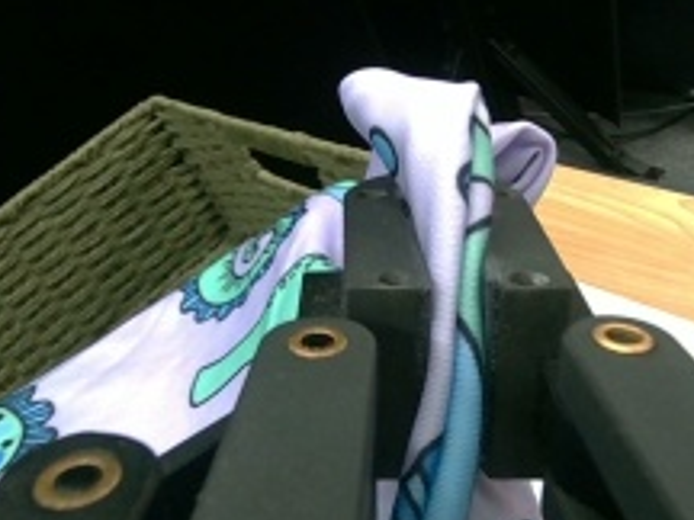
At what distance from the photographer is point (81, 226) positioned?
0.462 m

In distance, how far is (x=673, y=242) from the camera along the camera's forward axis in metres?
0.394

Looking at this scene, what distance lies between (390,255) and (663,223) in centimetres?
36.8

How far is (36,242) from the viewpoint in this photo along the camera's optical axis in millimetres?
447

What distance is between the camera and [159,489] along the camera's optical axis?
0.204 feet

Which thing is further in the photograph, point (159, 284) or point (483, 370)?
point (159, 284)

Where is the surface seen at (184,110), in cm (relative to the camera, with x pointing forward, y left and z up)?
(43.8, 10.0, 9.3)

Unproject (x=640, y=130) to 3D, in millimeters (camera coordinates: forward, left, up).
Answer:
(1520, -656, 290)

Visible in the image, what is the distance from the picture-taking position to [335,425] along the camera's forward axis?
0.063 meters

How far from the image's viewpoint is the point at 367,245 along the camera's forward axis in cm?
9.2

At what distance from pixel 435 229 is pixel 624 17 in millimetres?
1518

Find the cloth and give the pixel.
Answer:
(444, 168)

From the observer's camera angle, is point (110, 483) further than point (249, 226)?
No

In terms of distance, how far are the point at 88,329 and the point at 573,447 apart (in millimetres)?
458

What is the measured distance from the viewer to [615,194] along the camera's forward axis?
439 millimetres

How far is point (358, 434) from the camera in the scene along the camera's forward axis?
62mm

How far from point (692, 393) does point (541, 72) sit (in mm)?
1448

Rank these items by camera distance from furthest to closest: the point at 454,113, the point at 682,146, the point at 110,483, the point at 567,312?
the point at 682,146 > the point at 454,113 > the point at 567,312 > the point at 110,483
